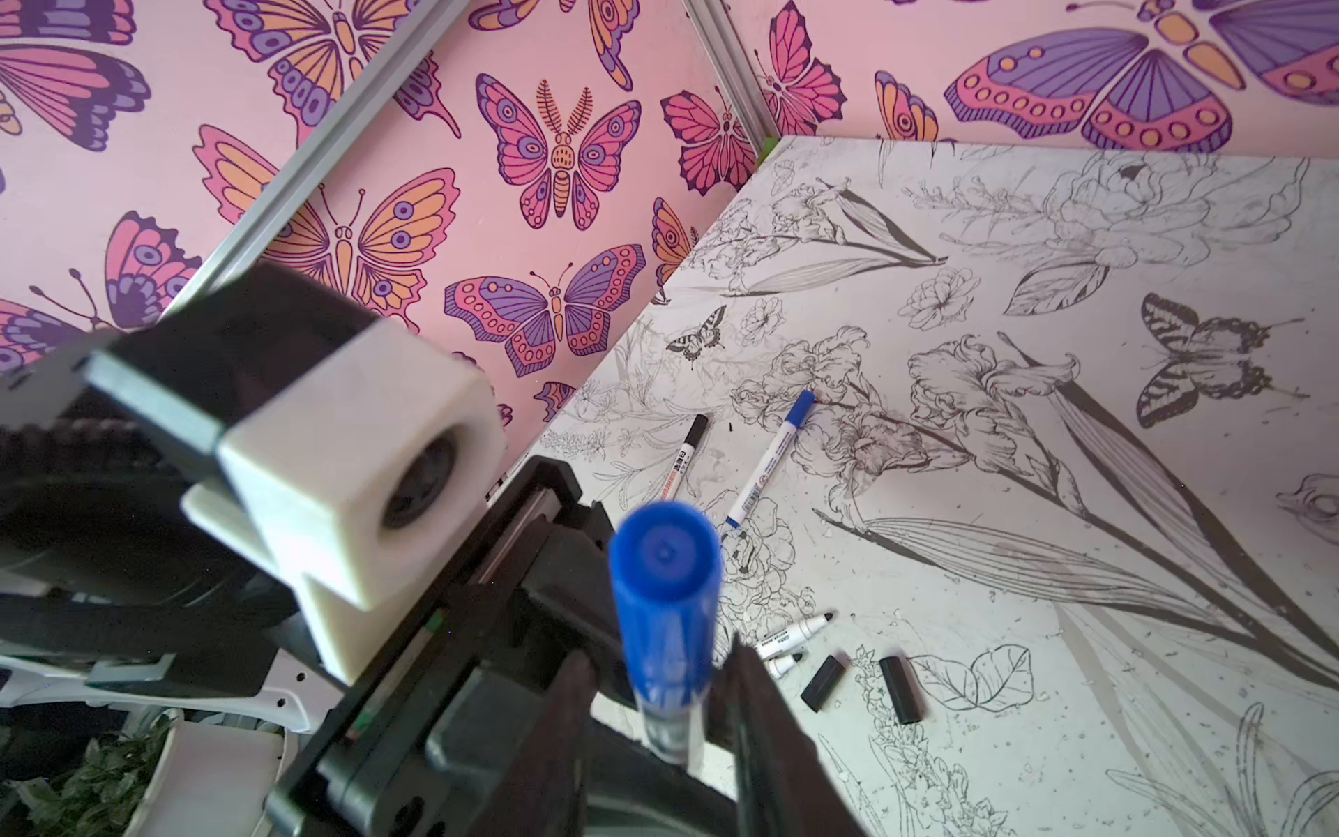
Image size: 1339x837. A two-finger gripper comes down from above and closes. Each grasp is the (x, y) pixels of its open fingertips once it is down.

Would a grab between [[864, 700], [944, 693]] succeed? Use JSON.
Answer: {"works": true}

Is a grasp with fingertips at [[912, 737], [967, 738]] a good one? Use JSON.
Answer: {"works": false, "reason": "slips"}

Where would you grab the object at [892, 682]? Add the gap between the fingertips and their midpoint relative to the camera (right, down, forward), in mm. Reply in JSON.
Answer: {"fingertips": [[871, 696], [931, 684]], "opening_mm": 37, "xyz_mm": [155, 169, 300]}

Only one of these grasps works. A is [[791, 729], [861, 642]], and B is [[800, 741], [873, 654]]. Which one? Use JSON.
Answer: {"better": "A", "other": "slips"}

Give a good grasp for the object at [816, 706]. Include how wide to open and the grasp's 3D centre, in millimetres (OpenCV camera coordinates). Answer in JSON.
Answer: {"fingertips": [[805, 665], [847, 706]], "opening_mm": 35, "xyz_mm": [117, 180, 326]}

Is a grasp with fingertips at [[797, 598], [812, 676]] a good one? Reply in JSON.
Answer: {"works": false, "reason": "blocked"}

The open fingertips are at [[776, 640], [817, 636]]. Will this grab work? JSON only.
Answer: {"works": false, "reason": "too_narrow"}

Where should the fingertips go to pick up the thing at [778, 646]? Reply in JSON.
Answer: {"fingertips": [[796, 610], [810, 661]]}

